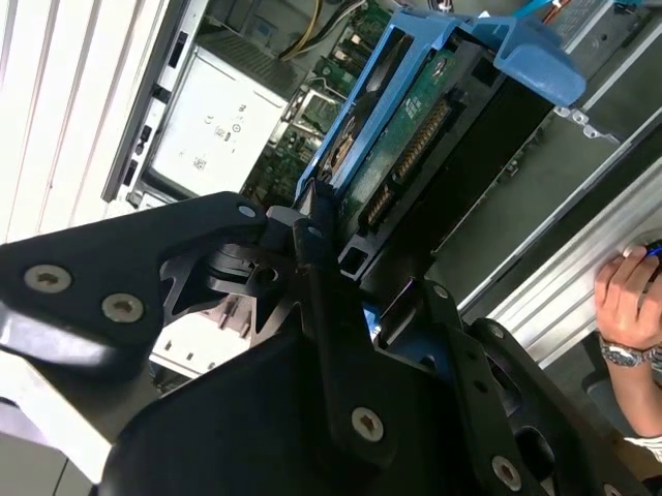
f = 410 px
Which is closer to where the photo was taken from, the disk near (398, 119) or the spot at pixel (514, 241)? The disk near (398, 119)
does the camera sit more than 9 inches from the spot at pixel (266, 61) Yes
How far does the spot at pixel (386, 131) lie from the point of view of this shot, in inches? 5.6 inches
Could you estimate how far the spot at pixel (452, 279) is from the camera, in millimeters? 456 millimeters
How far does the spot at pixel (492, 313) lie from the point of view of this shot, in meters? 0.614 meters
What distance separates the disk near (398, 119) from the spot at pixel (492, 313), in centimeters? 54.7 centimeters
